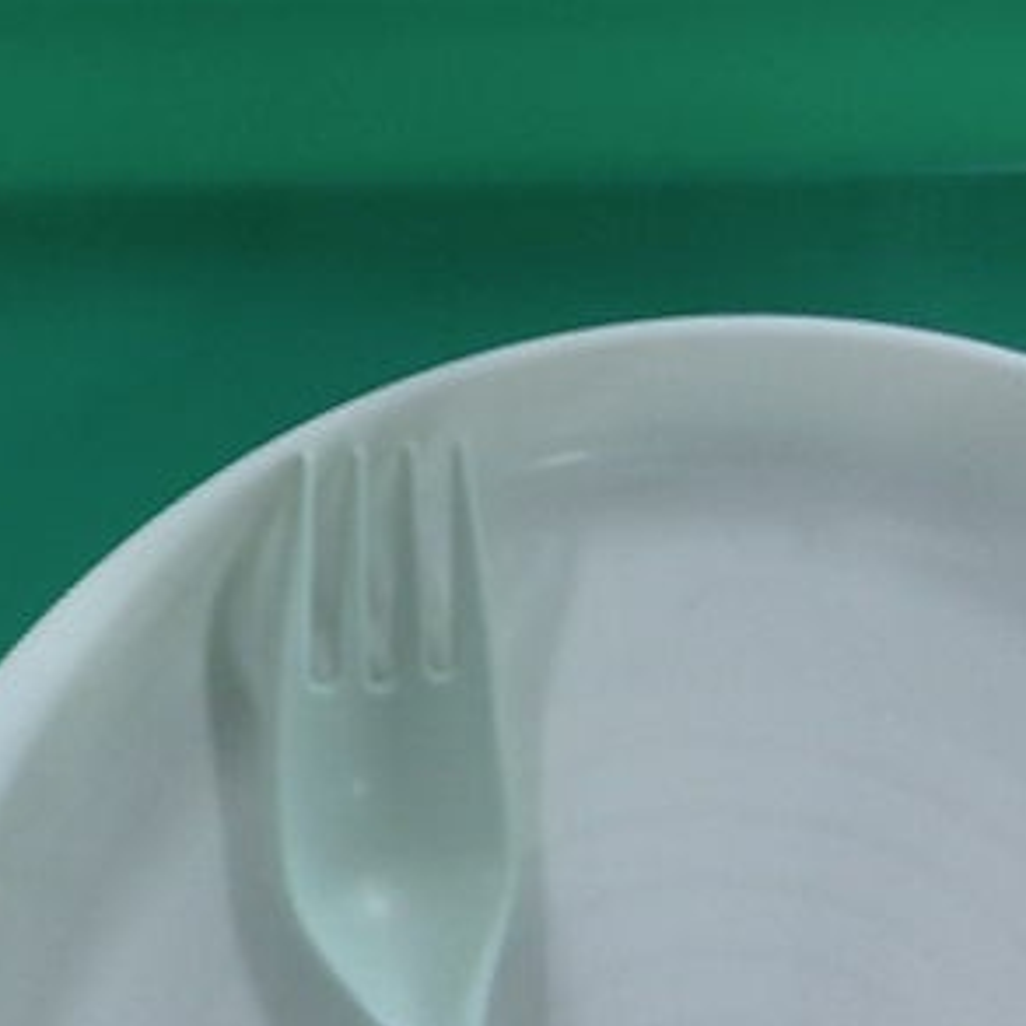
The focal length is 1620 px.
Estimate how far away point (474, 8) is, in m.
0.148
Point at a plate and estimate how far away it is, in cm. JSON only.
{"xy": [989, 968], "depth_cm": 16.7}
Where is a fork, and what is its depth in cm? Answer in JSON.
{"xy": [397, 810], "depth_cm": 16.4}
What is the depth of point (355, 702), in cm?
16.3
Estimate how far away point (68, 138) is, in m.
0.164
